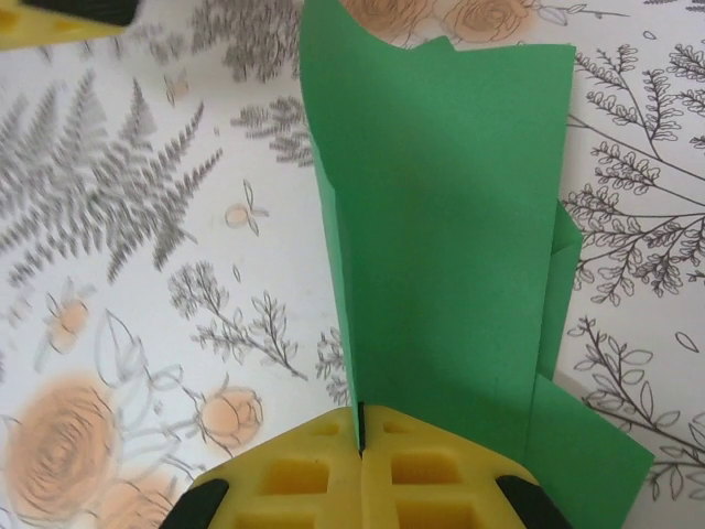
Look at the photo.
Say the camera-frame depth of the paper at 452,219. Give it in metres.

0.119 m

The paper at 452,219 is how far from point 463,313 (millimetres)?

26 mm

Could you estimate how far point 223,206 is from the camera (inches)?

5.9 in

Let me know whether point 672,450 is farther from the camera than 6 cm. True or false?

True

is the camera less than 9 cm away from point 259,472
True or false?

True

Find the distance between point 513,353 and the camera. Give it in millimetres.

105 mm

